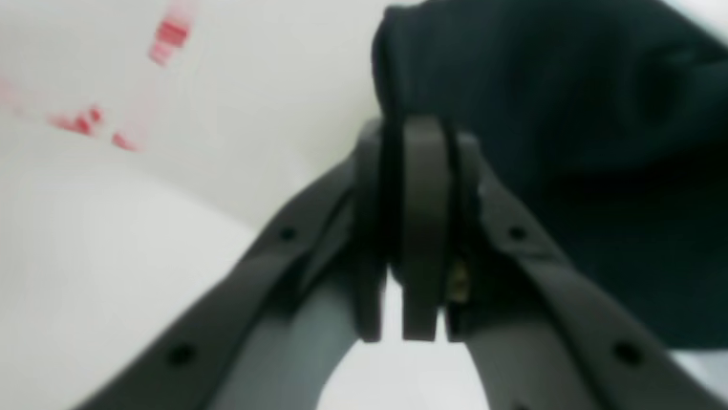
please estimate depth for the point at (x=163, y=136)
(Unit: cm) The camera is 18 centimetres from the point at (x=163, y=136).
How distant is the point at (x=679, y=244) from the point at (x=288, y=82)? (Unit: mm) About 154 millimetres apart.
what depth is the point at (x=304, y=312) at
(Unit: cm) Estimated at 8 centimetres.
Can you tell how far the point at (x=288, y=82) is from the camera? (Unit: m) Somewhere near 0.19 metres.
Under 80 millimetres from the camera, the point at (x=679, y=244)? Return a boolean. False
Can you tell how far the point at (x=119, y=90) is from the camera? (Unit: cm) Looks like 18 centimetres.
